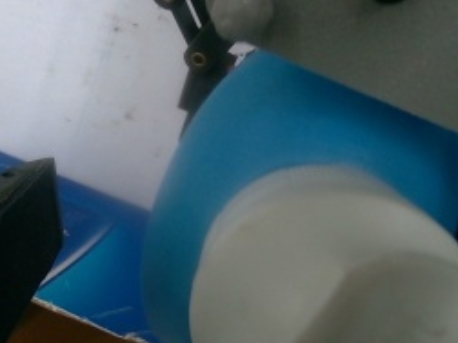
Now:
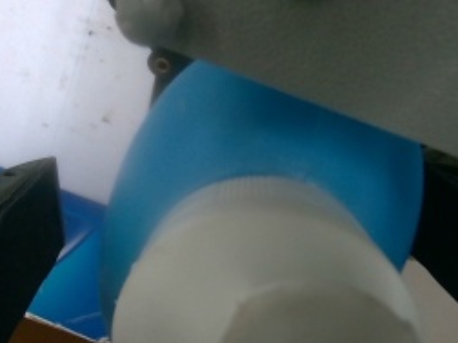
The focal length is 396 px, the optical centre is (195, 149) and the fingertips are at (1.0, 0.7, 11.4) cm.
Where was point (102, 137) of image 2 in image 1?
[125, 133]
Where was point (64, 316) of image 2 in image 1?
[90, 311]
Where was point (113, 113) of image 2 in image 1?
[137, 110]
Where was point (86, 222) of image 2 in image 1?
[106, 217]
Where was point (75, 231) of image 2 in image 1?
[98, 225]
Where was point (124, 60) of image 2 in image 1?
[149, 57]
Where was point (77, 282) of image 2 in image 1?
[101, 277]
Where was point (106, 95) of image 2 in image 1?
[130, 91]
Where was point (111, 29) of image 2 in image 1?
[138, 26]
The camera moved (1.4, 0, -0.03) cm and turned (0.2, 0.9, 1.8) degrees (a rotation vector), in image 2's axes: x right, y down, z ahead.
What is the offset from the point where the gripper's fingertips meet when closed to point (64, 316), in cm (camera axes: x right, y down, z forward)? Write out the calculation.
Match in image 1: (90, 311)
Lens distortion: small
Without the rotation = (90, 311) rotated by (-0.2, -0.9, -1.8) degrees = (88, 317)
Shift in x = 88 - 64 = 24 px
Pixels from centre = 88 - 195 = -107 px
Depth = (focal length * move right - pixels from centre * move ahead) / shift = (396 * 1.4 - (-107) * (-0.03)) / 24 = (554.4 - 3.21) / 24 = 551.19 / 24 = 23.0 cm
Right of the camera = (x - centre x) * depth / focal length = (64 - 195) * 23.0 / 396 = -7.6 cm
Down from the camera = (y - centre y) * depth / focal length = (316 - 149) * 23.0 / 396 = 9.7 cm
Offset = (right, down, depth) - fingertips = (-7.6, 9.7, 23.0) - (1.0, 0.7, 11.4) = (-8.6, 9.0, 11.6) cm
Between the fingers? no
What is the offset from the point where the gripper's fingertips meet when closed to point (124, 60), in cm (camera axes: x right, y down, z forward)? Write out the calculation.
Match in image 1: (149, 57)
Lens distortion: small
Without the rotation = (149, 57) rotated by (-0.2, -0.9, -1.8) degrees = (140, 60)
Shift in x = 140 - 124 = 16 px
Pixels from centre = 140 - 195 = -55 px
Depth = (focal length * move right - pixels from centre * move ahead) / shift = (396 * 1.4 - (-55) * (-0.03)) / 16 = (554.4 - 1.65) / 16 = 552.75 / 16 = 34.5 cm
Right of the camera = (x - centre x) * depth / focal length = (124 - 195) * 34.5 / 396 = -6.2 cm
Down from the camera = (y - centre y) * depth / focal length = (60 - 149) * 34.5 / 396 = -7.8 cm
Offset = (right, down, depth) - fingertips = (-6.2, -7.8, 34.5) - (1.0, 0.7, 11.4) = (-7.2, -8.5, 23.1) cm
Between the fingers? no
